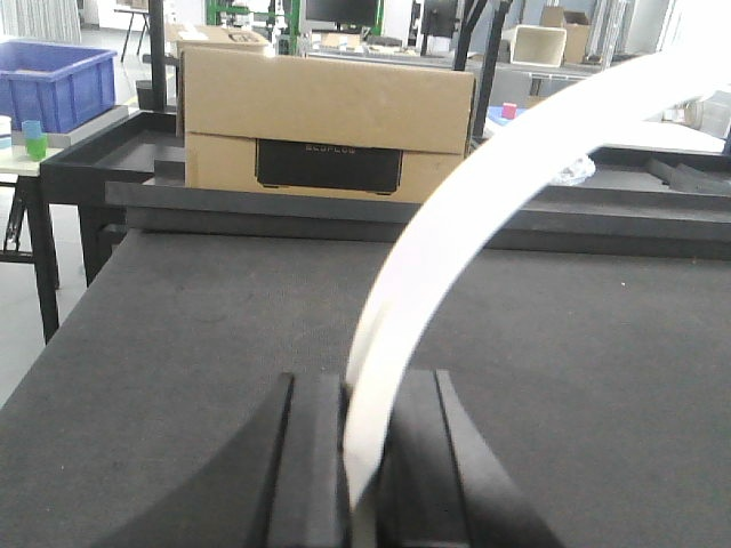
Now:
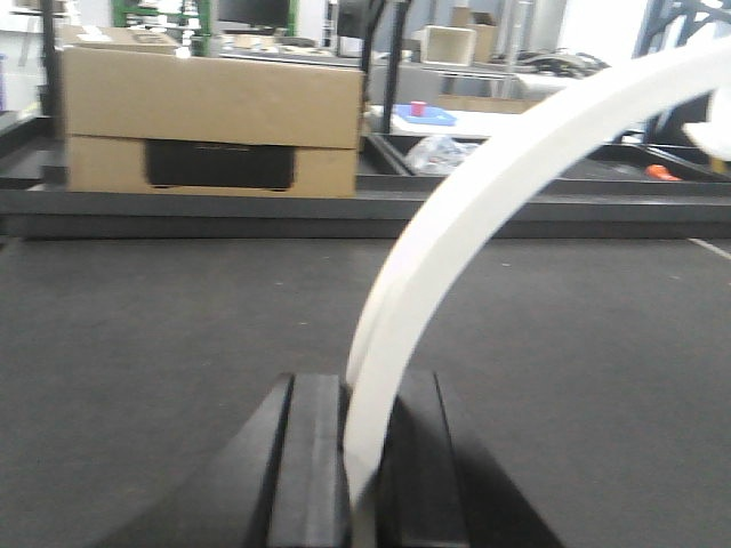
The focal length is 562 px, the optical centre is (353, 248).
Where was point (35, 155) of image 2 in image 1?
[142, 148]
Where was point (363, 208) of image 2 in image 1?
hidden
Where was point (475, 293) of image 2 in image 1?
[590, 311]
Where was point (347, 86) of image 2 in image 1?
[458, 88]
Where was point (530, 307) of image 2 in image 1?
[651, 330]
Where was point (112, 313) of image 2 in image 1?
[226, 309]
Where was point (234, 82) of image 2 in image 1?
[347, 84]
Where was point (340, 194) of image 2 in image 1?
hidden
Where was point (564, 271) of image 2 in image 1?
[686, 292]
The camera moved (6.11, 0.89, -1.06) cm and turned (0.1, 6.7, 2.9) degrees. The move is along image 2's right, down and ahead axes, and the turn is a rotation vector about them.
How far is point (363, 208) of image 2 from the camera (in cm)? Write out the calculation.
In image 1: hidden, so can't triangulate
Estimated depth ~ 96.8 cm
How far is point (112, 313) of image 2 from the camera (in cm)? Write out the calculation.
In image 1: (226, 309)
Lens distortion: small
Corrected for the turn = (226, 309) rotated by (-0.1, -6.7, -2.9) degrees = (158, 320)
Parallax in x = 158 - 112 = 46 px
Pixels from centre = 158 - 353 = -195 px
Depth = (focal length * move right - pixels from centre * move ahead) / parallax = (562 * 6.11 - (-195) * (-1.06)) / 46 = (3433.82 - 206.7) / 46 = 3227.12 / 46 = 70.2 cm
